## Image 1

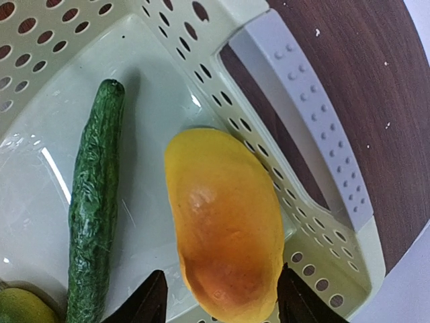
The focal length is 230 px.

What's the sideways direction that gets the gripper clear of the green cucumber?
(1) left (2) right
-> (2)
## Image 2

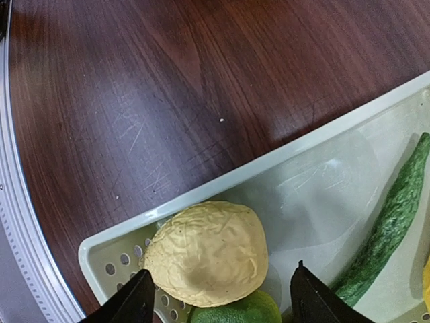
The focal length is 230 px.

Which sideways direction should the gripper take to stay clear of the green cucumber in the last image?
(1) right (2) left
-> (2)
